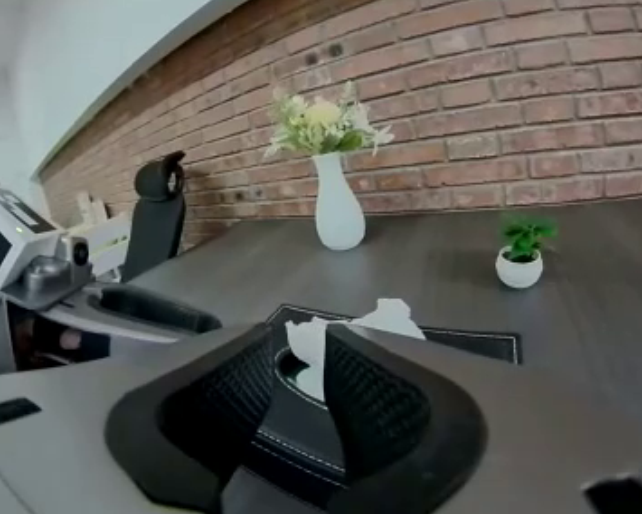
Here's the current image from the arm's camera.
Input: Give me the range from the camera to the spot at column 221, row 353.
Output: 9.0 centimeters.
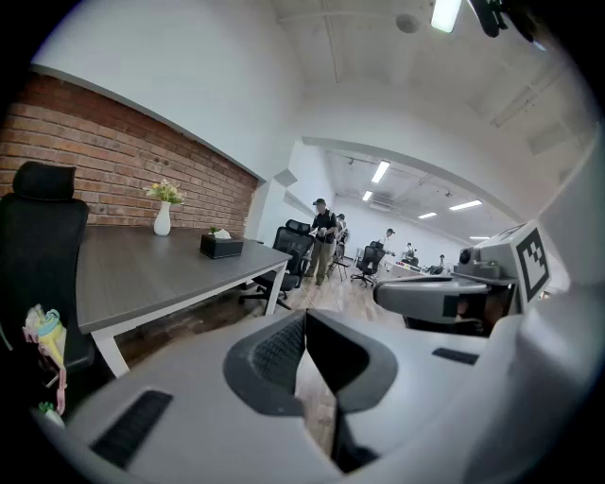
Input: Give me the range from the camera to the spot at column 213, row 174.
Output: 106.3 centimeters.
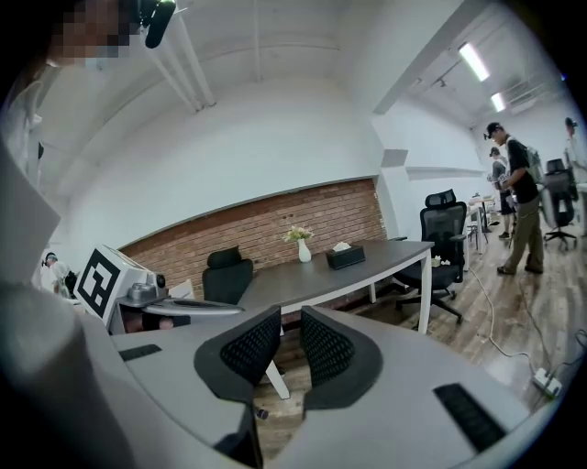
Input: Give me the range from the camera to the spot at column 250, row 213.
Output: 132.1 centimeters.
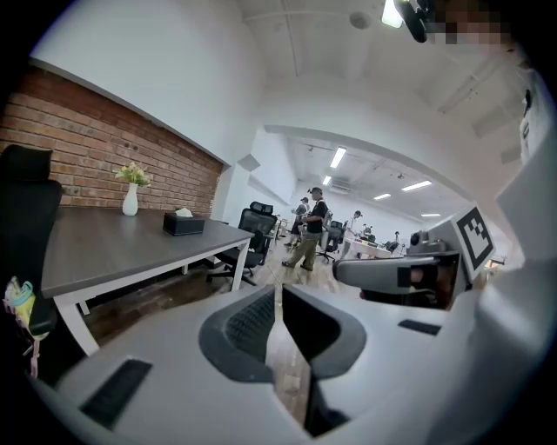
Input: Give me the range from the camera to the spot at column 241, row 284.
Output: 139.7 centimeters.
